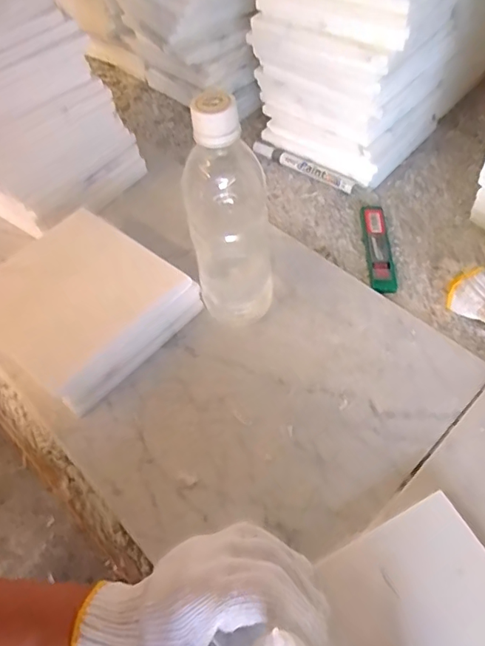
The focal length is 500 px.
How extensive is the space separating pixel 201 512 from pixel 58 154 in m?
0.368

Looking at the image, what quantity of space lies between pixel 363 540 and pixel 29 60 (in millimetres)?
475

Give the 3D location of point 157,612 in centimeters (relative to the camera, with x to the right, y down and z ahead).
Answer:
(-4.7, 16.2, 27.8)

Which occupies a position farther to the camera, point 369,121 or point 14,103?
point 369,121

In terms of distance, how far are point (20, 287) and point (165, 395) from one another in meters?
0.167

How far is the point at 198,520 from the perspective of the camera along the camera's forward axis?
37.2 cm

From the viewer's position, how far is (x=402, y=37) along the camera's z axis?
42.7cm

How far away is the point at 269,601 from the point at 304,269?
1.013 ft

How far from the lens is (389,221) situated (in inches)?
21.00

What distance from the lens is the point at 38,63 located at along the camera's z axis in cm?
43.9

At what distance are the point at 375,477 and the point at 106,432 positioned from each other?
21.9 cm

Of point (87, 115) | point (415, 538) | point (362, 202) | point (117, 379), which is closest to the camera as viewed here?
point (415, 538)

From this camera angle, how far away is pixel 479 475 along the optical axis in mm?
372

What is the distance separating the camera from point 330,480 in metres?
0.379

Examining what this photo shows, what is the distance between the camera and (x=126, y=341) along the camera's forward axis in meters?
0.428

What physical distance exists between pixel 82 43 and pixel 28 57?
0.174 feet

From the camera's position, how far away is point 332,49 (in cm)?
47.1

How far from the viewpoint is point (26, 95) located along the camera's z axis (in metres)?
0.444

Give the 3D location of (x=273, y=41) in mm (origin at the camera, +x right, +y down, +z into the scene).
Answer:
(31, -283, 498)

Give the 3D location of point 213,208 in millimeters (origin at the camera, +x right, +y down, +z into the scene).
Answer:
(-23, -91, 394)

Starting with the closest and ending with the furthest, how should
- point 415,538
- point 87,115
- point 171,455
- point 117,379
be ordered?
point 415,538 < point 171,455 < point 117,379 < point 87,115

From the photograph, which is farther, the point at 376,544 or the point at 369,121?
the point at 369,121

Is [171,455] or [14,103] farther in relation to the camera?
[14,103]
